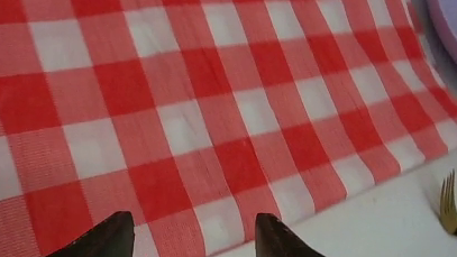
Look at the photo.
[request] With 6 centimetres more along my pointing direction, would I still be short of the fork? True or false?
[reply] true
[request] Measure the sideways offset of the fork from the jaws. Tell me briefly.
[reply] Best guess: 20.3 centimetres right.
